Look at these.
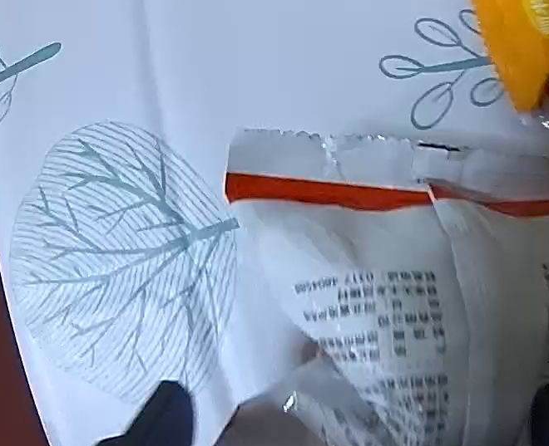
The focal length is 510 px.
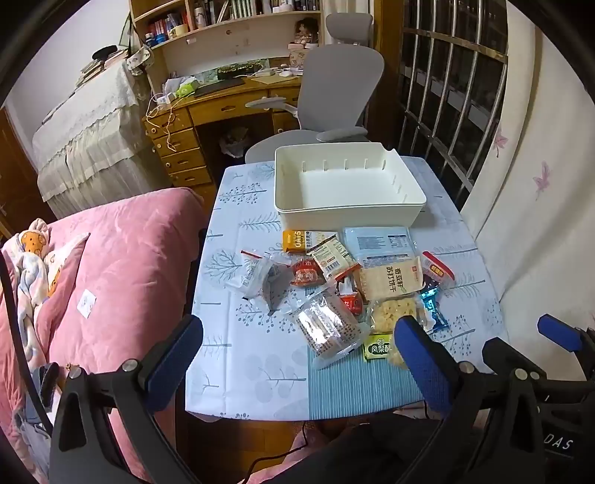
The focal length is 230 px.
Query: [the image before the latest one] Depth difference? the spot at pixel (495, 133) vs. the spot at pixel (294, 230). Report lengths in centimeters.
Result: 4.3 centimetres
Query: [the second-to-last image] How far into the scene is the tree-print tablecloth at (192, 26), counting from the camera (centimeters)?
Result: 17.4 centimetres
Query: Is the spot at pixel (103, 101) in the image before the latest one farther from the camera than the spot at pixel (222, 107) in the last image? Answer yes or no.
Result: No
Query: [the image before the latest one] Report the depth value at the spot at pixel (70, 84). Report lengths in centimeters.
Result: 18.2 centimetres
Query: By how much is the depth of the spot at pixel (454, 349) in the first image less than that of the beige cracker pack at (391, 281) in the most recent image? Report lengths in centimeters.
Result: 30.5 centimetres
